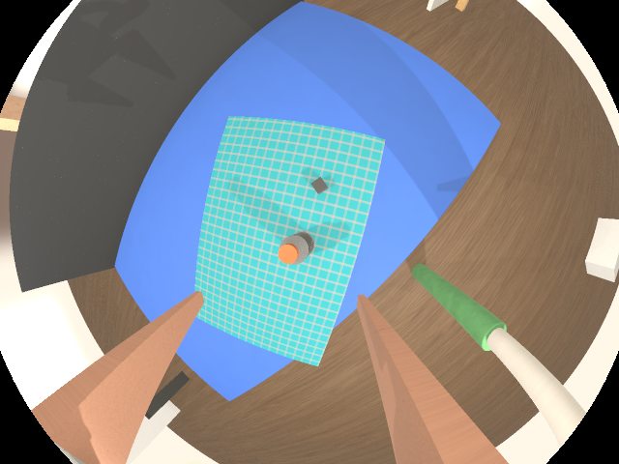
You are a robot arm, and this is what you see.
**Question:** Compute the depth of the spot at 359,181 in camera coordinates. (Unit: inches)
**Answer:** That's 15 in.

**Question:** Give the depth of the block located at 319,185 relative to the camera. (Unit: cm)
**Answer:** I'd say 38 cm.

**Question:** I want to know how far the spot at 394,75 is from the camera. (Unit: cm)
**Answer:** Estimated at 35 cm.

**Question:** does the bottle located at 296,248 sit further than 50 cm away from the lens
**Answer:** no

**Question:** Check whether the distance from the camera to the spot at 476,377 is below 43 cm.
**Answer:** no

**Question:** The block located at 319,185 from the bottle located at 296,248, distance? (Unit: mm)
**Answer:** That's roughly 138 mm.

